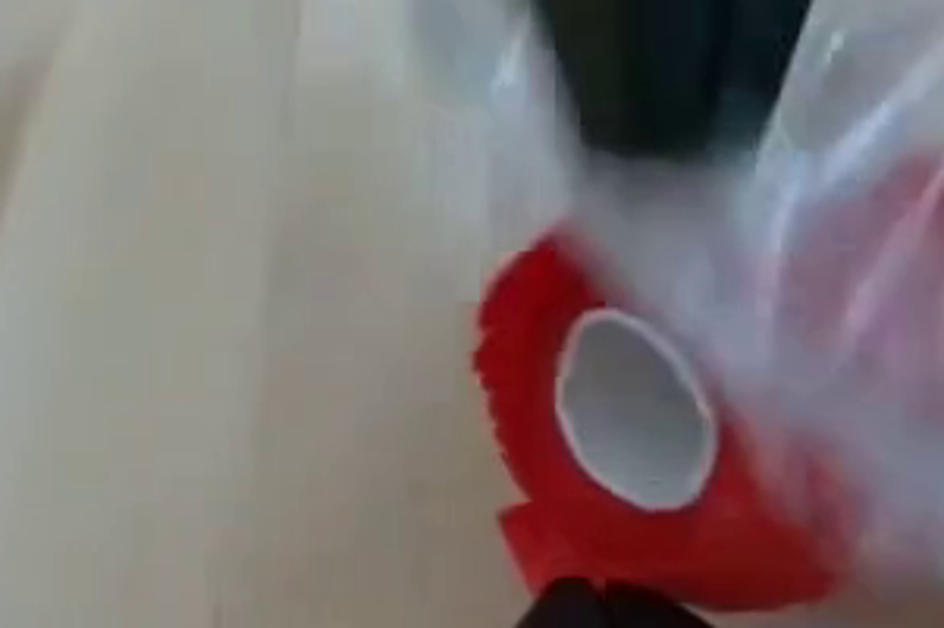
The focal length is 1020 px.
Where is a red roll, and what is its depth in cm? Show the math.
Location: (647, 513)
Opposite edges: (489, 297), (707, 608)
Size in pixels = √((707 − 489)² + (608 − 297)²) = 380 px
True size ≈ 4.1 cm
Distance = focal length × true size ÷ size in pixels = 1020 × 4.1 ÷ 380 = 11.0 cm
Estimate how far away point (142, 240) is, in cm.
16.5
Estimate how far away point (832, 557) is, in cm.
10.8
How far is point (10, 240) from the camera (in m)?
0.161
